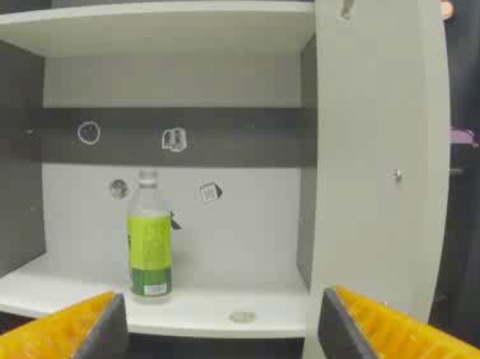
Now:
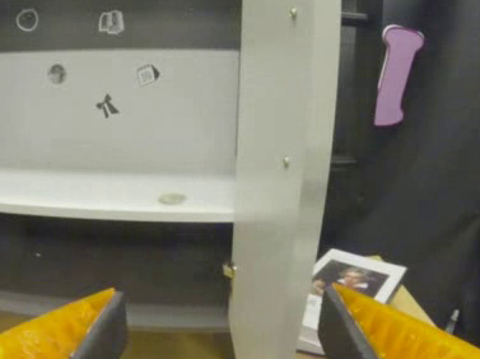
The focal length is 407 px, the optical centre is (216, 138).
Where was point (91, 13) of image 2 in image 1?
[153, 129]
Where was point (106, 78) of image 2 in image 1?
[168, 195]
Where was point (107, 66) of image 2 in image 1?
[170, 183]
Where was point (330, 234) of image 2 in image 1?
hidden
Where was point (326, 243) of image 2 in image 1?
hidden
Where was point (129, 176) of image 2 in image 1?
[195, 291]
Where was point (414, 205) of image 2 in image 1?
[469, 299]
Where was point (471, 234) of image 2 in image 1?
out of view
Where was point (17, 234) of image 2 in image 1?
hidden
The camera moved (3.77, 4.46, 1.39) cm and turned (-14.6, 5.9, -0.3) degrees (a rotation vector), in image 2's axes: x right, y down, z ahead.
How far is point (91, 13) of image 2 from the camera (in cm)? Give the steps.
In image 1: (153, 129)
Lens distortion: too large to triangulate
Depth ≈ 64.6 cm
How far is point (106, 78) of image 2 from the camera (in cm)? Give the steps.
In image 1: (168, 195)
Lens distortion: too large to triangulate
Depth ≈ 68.0 cm
